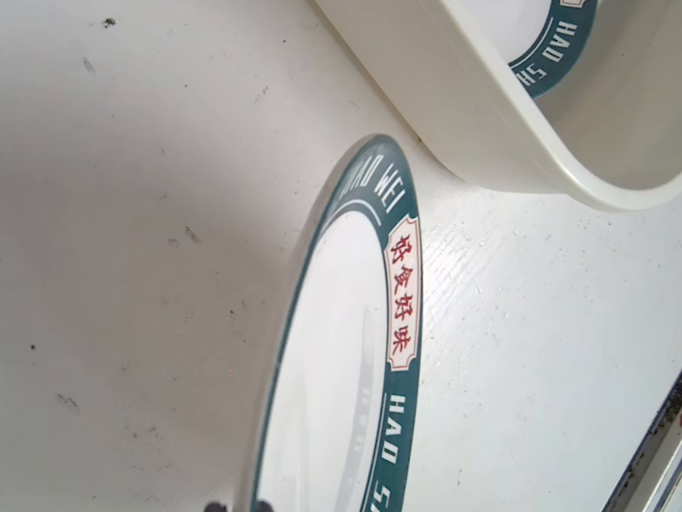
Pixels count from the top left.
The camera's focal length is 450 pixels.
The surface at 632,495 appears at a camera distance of 404 mm.
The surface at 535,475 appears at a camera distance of 344 mm.
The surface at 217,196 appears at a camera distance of 235 mm.
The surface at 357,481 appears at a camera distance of 199 mm.
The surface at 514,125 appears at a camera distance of 222 mm.
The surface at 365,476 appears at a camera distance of 205 mm.
